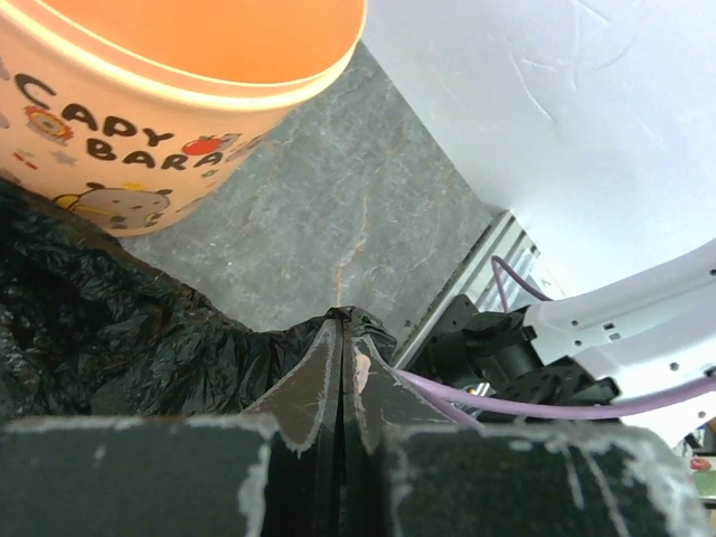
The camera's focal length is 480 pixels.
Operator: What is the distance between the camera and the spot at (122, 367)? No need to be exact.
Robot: 31 centimetres
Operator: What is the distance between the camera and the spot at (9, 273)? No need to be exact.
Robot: 30 centimetres
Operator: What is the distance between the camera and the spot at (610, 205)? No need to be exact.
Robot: 68 centimetres
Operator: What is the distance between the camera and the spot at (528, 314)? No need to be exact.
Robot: 46 centimetres
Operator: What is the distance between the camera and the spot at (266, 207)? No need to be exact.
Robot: 51 centimetres
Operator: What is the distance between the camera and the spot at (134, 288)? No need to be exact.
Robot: 32 centimetres
